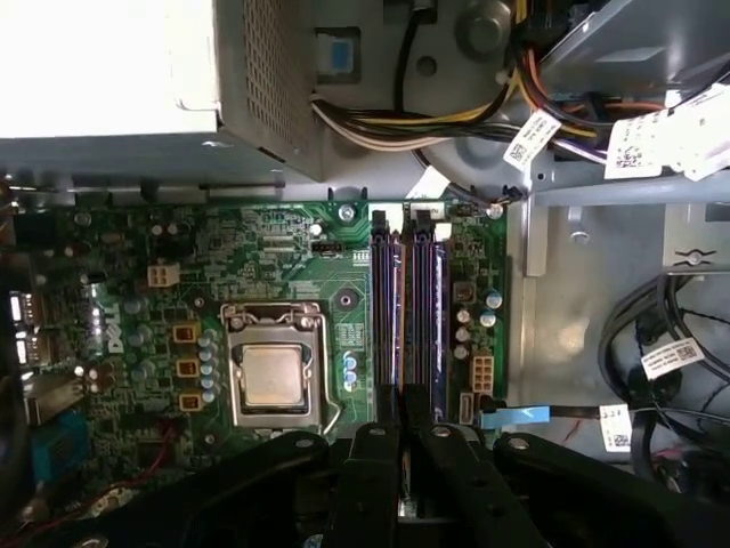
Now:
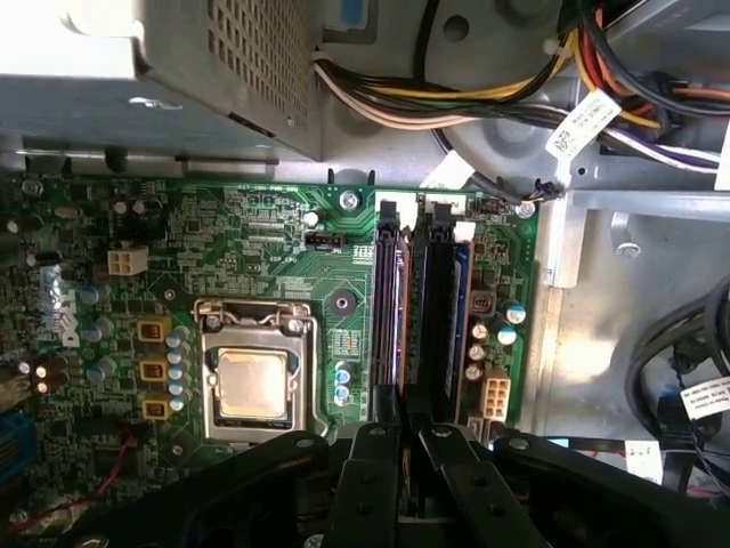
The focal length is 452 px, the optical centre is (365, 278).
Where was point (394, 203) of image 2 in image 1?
[383, 212]
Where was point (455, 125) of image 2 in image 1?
[431, 144]
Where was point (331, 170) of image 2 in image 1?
[330, 189]
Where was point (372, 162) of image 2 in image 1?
[364, 180]
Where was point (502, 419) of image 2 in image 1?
[490, 392]
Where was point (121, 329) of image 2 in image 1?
[158, 334]
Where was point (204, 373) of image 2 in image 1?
[231, 368]
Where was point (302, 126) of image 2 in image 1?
[305, 153]
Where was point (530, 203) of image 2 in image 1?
[499, 206]
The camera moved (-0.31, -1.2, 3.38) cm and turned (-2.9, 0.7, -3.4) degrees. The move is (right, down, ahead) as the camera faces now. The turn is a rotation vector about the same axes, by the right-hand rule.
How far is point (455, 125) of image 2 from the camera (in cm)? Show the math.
Match in image 1: (431, 144)
Lens distortion: small
With the camera's turn undone = (431, 144) rotated by (2.9, -0.7, 3.4) degrees = (435, 123)
Parallax in x = 435 - 455 = -20 px
Pixels from centre = 435 - 365 = 70 px
Depth = (focal length * move right - pixels from centre * move ahead) / parallax = (452 * (-0.31) - 70 * 3.38) / (-20) = (-140.12 - 236.6) / (-20) = -376.72 / (-20) = 18.8 cm
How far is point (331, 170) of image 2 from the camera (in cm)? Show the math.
Match in image 1: (330, 189)
Lens distortion: small
With the camera's turn undone = (330, 189) rotated by (2.9, -0.7, 3.4) degrees = (330, 163)
Parallax in y = 163 - 170 = -7 px, too small to triangulate
Estimated depth: about 19.2 cm
